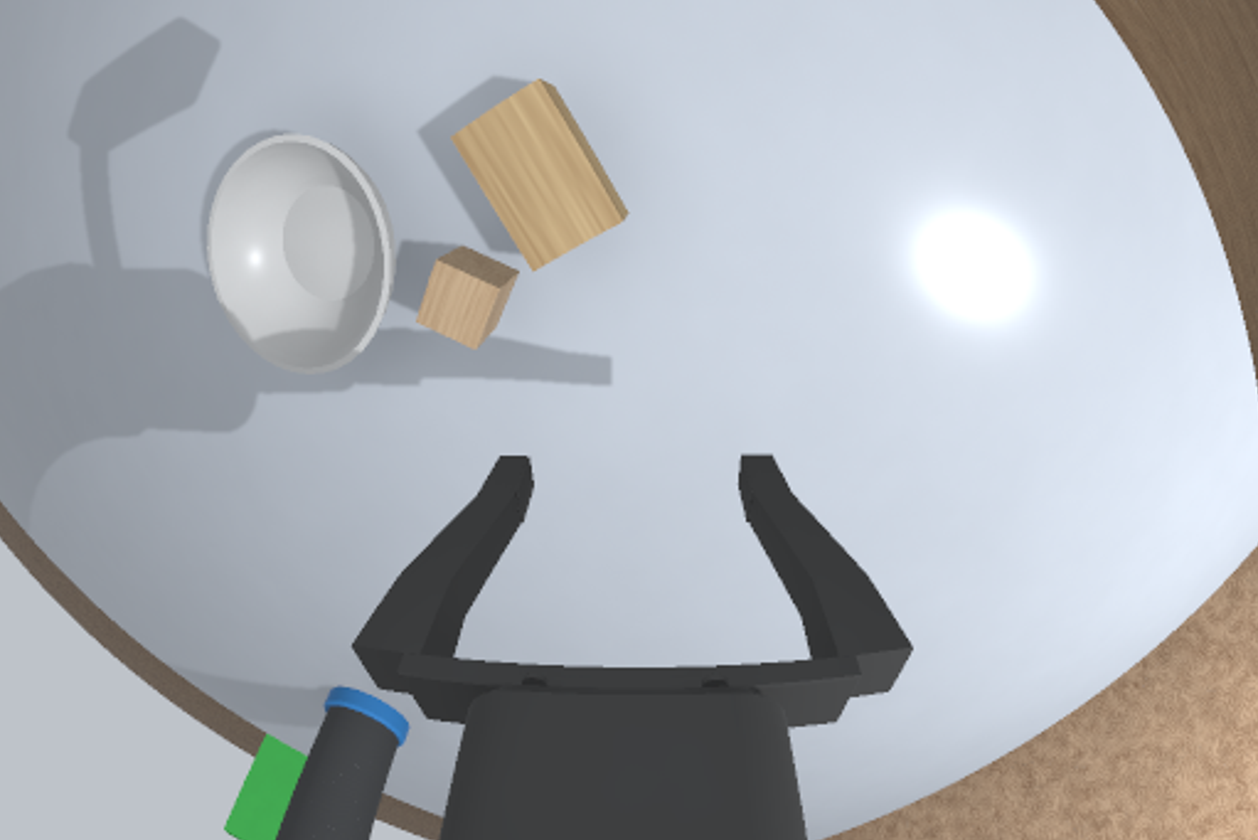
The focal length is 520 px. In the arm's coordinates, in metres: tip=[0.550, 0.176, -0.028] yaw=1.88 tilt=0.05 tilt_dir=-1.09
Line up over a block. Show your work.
Block: at (540, 173)
Spot straight below the gripper: (645, 382)
Error right in the image ≈ -0.033 m
Error up in the image ≈ 0.093 m
Image right, in the arm's axes = (cos(yaw), sin(yaw)) = (cos(1.88), sin(1.88)) = (-0.304, 0.953)
Image up, in the arm's axes = (-sin(yaw), cos(yaw)) = (-0.953, -0.304)
Move = error right · image right + error up · image up = -0.033 · (-0.304, 0.953) + 0.093 · (-0.953, -0.304) = (-0.079, -0.060) m
Goal = tip + move = (0.550, 0.176) + (-0.079, -0.060) = (0.471, 0.116) m
Length of the move = √((-0.079)² + (-0.060)²) = 0.099 m
Already lined up (within 0.02 m)? 0.099 ≥ 0.02, so no
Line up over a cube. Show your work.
Cube: at (466, 296)
Spot straight below the gripper: (645, 382)
Error right in the image ≈ -0.065 m
Error up in the image ≈ 0.049 m
Image right, in the arm's axes = (cos(yaw), sin(yaw)) = (cos(1.88), sin(1.88)) = (-0.304, 0.953)
Image up, in the arm's axes = (-sin(yaw), cos(yaw)) = (-0.953, -0.304)
Move = error right · image right + error up · image up = -0.065 · (-0.304, 0.953) + 0.049 · (-0.953, -0.304) = (-0.027, -0.077) m
Goal = tip + move = (0.550, 0.176) + (-0.027, -0.077) = (0.523, 0.099) m
Length of the move = √((-0.027)² + (-0.077)²) = 0.082 m
Already lined up (within 0.02 m)? 0.082 ≥ 0.02, so no
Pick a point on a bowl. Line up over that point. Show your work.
Bowl: at (301, 252)
Spot straight below the gripper: (645, 382)
Error right in the image ≈ -0.160 m
Error up in the image ≈ 0.072 m
Image right, in the arm's axes = (cos(yaw), sin(yaw)) = (cos(1.88), sin(1.88)) = (-0.304, 0.953)
Image up, in the arm's axes = (-sin(yaw), cos(yaw)) = (-0.953, -0.304)
Move = error right · image right + error up · image up = -0.160 · (-0.304, 0.953) + 0.072 · (-0.953, -0.304) = (-0.020, -0.174) m
Goal = tip + move = (0.550, 0.176) + (-0.020, -0.174) = (0.530, 0.002) m
Length of the move = √((-0.020)² + (-0.174)²) = 0.175 m
Already lined up (within 0.02 m)? 0.175 ≥ 0.02, so no
